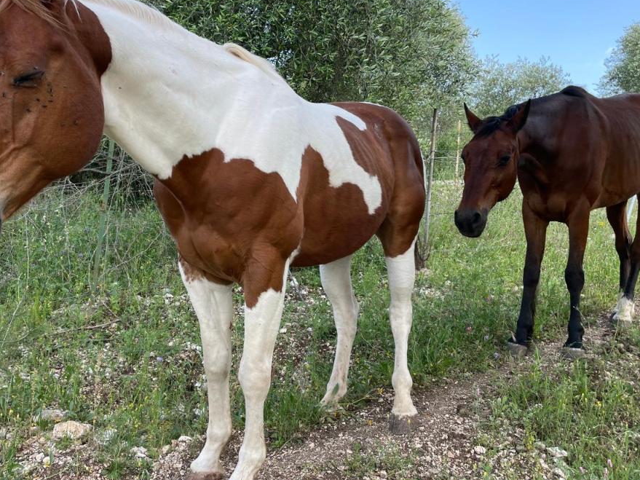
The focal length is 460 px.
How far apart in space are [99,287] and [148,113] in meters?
3.13

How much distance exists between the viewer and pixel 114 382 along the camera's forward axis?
10.3 ft

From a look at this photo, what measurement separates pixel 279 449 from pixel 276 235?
4.66ft

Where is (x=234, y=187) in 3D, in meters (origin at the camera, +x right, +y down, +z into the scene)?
(-0.36, -0.22, 1.89)

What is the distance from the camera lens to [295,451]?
2.64 meters

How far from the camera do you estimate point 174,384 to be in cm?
320

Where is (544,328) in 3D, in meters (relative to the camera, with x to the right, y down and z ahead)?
(2.15, 0.85, 4.51)

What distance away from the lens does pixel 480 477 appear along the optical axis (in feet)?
7.95

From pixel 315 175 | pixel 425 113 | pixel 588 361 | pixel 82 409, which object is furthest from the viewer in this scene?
pixel 425 113

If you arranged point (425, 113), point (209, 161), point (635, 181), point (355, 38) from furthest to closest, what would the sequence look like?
point (425, 113)
point (355, 38)
point (635, 181)
point (209, 161)

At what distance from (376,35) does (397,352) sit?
4.43 m

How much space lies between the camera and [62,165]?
4.85ft

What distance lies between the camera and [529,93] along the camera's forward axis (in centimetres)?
2491

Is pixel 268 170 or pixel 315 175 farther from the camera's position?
pixel 315 175

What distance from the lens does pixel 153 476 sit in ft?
7.83

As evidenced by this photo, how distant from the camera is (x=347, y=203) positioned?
8.25 feet

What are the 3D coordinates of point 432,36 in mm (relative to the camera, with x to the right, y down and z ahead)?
(1757, -3217, 7250)

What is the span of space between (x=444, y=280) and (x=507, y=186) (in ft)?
7.15

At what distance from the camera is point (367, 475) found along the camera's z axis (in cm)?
236

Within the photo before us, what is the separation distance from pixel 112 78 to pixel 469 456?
2603 mm

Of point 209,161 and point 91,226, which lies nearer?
point 209,161

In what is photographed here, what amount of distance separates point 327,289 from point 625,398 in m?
2.08

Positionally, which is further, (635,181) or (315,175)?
(635,181)
